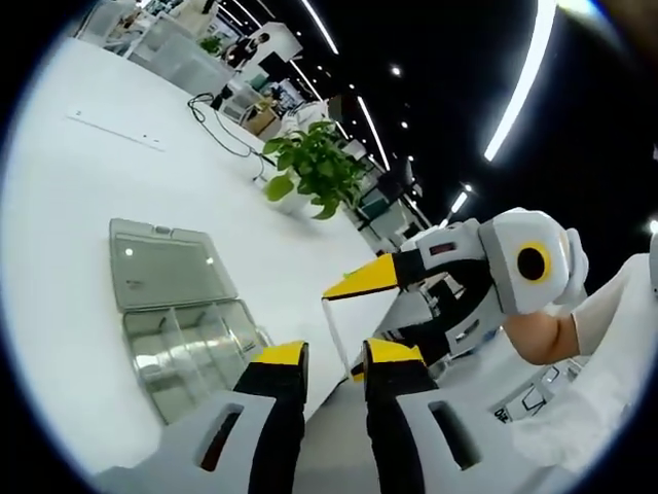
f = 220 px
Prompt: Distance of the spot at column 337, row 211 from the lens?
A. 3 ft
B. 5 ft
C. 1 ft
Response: B

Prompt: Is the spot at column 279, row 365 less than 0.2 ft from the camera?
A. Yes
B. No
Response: B

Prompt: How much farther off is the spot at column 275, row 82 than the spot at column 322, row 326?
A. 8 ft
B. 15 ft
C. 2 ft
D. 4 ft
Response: A

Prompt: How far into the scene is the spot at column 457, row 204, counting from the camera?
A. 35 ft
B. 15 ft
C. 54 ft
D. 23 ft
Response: B

